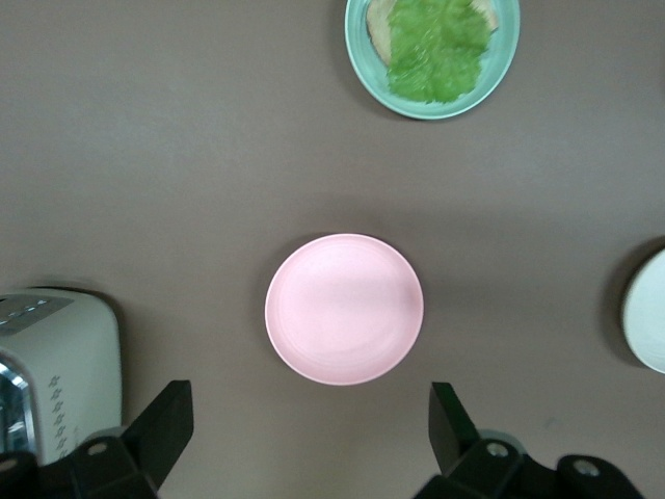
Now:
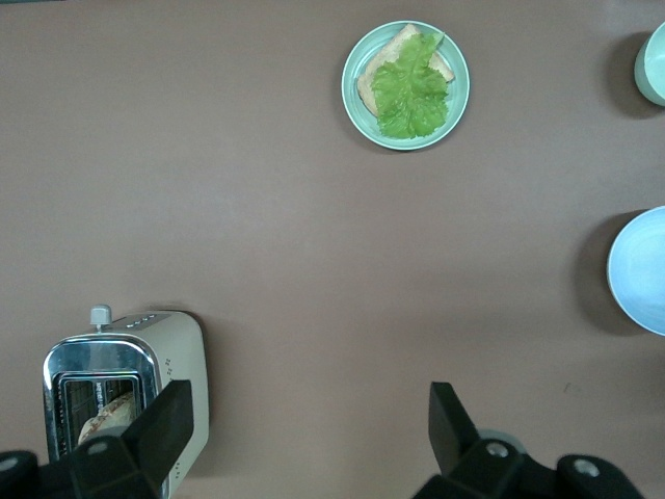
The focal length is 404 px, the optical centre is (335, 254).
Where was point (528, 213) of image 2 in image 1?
[551, 221]
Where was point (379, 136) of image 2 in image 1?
[386, 93]
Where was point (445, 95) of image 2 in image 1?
[483, 50]
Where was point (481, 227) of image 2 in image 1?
[493, 231]
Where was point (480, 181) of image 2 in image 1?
[503, 173]
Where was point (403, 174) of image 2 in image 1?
[409, 149]
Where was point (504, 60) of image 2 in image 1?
[564, 15]
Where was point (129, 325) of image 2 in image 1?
[2, 321]
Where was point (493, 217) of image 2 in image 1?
[508, 221]
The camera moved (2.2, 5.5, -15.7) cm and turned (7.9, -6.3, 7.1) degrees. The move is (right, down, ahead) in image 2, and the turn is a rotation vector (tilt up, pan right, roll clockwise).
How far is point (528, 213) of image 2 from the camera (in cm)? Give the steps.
In image 1: (551, 221)
Lens distortion: small
Corrected for the turn = (551, 221) rotated by (-7.9, 6.3, -7.1) degrees = (607, 245)
Parallax in x = 607 − 528 = 79 px
Pixels from centre = 607 − 335 = 272 px
Depth = (focal length × move right − pixels from centre × move ahead) ÷ parallax = (404 × 2.2 − 272 × (-15.7)) ÷ 79 = (888.8 − (-4270.4)) ÷ 79 = 5159.2 ÷ 79 = 65.3 cm
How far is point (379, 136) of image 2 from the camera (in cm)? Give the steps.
In image 1: (386, 93)
Lens distortion: small
Corrected for the turn = (386, 93) rotated by (-7.9, 6.3, -7.1) degrees = (412, 145)
Parallax in x = 412 − 379 = 33 px
Pixels from centre = 412 − 335 = 77 px
Depth = (focal length × move right − pixels from centre × move ahead) ÷ parallax = (404 × 2.2 − 77 × (-15.7)) ÷ 33 = (888.8 − (-1208.9)) ÷ 33 = 2097.7 ÷ 33 = 63.6 cm
